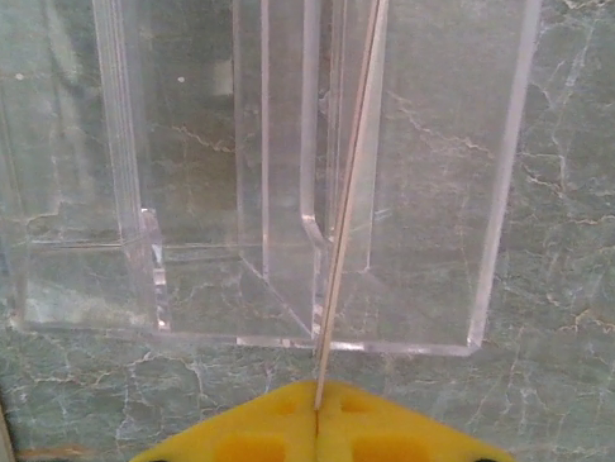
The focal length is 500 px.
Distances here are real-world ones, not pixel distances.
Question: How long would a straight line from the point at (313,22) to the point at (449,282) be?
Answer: 10 cm

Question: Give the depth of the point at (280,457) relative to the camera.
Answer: 7 cm

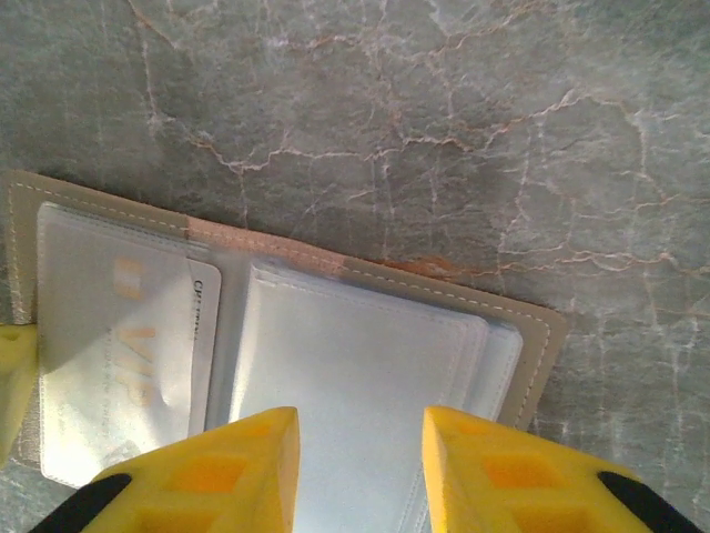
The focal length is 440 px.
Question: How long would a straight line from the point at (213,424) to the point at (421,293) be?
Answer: 7 cm

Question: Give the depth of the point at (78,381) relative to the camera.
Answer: 13 cm

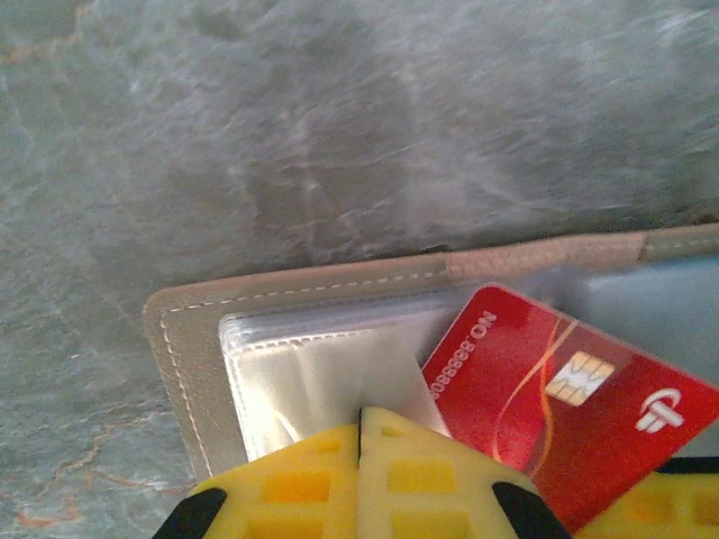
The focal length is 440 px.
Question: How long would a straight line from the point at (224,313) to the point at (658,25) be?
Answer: 10 cm

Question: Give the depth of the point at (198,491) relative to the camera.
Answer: 6 cm

